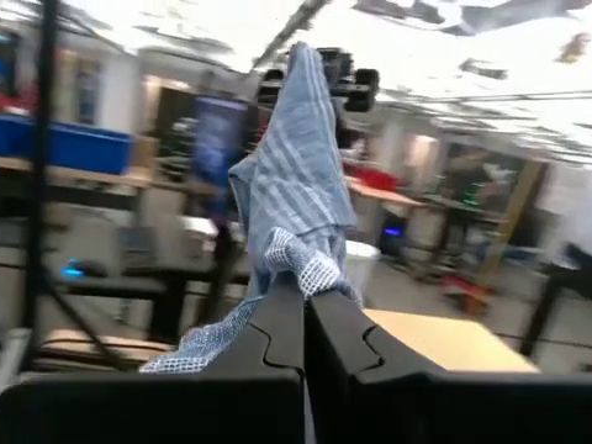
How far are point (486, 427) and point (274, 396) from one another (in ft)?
0.063

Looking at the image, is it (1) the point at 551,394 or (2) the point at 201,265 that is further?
(2) the point at 201,265

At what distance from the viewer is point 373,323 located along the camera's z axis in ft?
0.251

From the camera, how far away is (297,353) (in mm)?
65

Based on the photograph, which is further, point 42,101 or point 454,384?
point 42,101

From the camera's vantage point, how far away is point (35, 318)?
799 millimetres

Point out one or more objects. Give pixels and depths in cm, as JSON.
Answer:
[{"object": "shirt", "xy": [295, 267], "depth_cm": 10.4}]

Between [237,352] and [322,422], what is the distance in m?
0.029

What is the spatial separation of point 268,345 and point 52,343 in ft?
3.384

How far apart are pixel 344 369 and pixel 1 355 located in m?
0.972

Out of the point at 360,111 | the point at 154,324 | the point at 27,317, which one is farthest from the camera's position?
the point at 154,324

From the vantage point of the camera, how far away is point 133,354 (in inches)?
35.34

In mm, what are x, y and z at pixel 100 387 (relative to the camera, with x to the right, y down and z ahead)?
(-17, 14, 33)

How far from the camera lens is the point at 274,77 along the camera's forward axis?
632mm

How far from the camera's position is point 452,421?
0.037 metres

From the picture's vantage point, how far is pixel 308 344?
86 mm

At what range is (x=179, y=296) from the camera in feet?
3.863

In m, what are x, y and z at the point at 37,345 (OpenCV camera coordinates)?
(-0.576, 0.277, 0.836)
